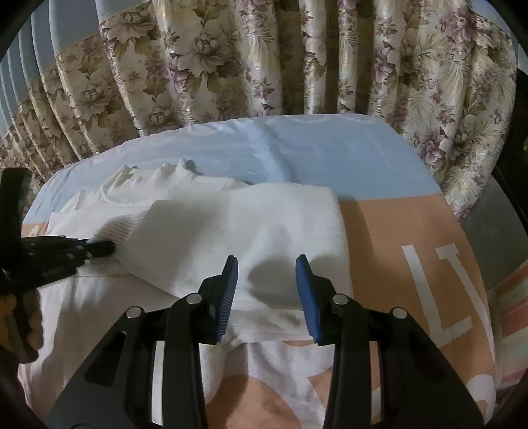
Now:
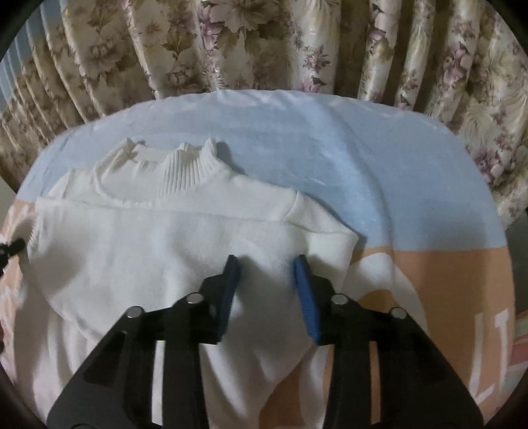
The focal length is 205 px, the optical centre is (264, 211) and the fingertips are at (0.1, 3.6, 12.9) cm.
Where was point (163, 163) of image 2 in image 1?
[152, 177]
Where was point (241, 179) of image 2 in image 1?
[200, 177]
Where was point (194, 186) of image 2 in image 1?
[172, 185]
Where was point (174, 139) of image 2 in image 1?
[158, 163]
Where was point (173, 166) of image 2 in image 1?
[158, 177]
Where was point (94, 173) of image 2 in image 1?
[101, 190]
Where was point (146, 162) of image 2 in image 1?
[140, 178]
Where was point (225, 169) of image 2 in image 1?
[190, 173]
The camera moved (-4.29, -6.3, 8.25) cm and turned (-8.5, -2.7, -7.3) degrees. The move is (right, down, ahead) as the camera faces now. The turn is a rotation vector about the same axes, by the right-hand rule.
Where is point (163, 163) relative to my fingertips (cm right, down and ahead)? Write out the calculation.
In image 1: (152, 177)
Lens distortion: too large to triangulate
Depth by eye ~ 18.2 cm
Right of the camera ~ -10.0 cm
Down from the camera ~ -4.7 cm
From the fingertips = (right, down, depth) - fingertips = (-10.0, -4.7, 18.2) - (0.1, 3.6, 12.9) = (-10.1, -8.3, 5.3) cm
Between the fingers? no
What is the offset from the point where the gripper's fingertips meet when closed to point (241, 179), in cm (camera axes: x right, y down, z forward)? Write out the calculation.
In image 1: (200, 177)
Lens distortion: small
Without the rotation = (200, 177) rotated by (8.5, 2.7, 7.3) degrees = (215, 138)
Disparity in y = 138 - 179 = -41 px
Pixels from centre = 138 - 211 = -73 px
Depth = (focal length * move down - pixels from centre * move ahead) / disparity = (205 * (-6.3) - (-73) * 8.25) / (-41) = (-1291.5 - (-602.25)) / (-41) = -689.25 / (-41) = 16.8 cm
Right of the camera = (x - centre x) * depth / focal length = (241 - 264) * 16.8 / 205 = -1.9 cm
Down from the camera = (y - centre y) * depth / focal length = (179 - 211) * 16.8 / 205 = -2.6 cm
From the fingertips = (right, down, depth) - fingertips = (-1.9, -2.6, 16.8) - (0.1, 3.6, 12.9) = (-2.0, -6.2, 3.9) cm
Between the fingers? no
